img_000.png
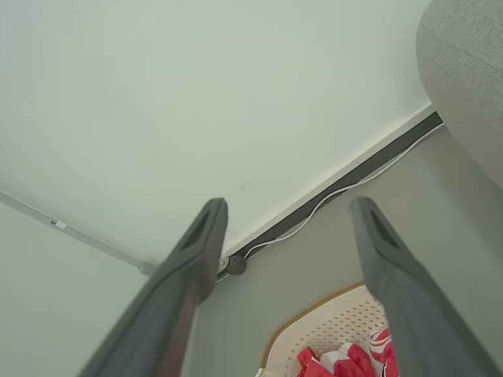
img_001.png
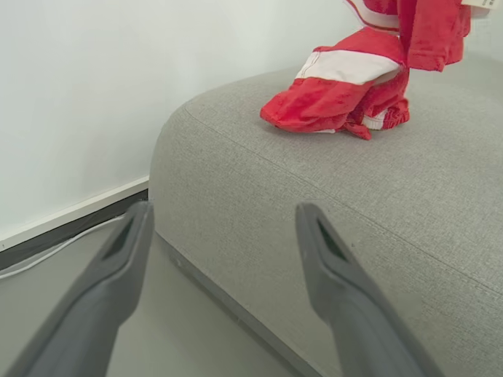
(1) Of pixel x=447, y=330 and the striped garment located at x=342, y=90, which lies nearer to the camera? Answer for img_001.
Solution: Going with pixel x=447, y=330.
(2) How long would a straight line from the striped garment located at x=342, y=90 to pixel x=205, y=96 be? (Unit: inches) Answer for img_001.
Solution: Approximately 8.1 inches.
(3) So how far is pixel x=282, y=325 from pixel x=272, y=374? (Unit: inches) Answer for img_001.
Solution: 4.6 inches
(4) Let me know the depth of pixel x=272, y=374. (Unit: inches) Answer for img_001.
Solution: That's 19.3 inches.
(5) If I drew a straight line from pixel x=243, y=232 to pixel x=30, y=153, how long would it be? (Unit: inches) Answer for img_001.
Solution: That's roughly 12.8 inches.
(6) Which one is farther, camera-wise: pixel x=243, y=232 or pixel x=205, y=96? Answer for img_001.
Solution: Pixel x=205, y=96 sits farther back.
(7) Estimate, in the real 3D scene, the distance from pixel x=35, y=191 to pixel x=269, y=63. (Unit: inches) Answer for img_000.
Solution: 23.6 inches
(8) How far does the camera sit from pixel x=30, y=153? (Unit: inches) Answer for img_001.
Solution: Roughly 18.6 inches from the viewpoint.
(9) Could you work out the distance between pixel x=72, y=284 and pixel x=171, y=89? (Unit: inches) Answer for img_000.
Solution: It comes to 19.2 inches.
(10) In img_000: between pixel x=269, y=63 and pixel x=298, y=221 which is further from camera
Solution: Pixel x=298, y=221 is farther.
